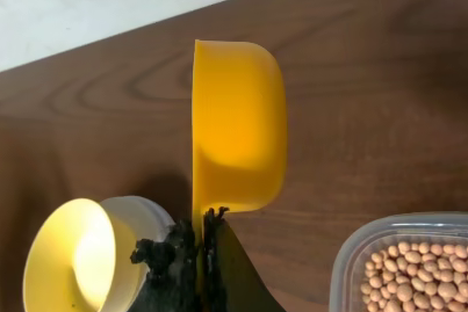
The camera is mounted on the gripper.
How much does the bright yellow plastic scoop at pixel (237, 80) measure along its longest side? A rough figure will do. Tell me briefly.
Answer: Roughly 5 cm at its longest.
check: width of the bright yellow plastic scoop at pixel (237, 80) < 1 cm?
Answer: No
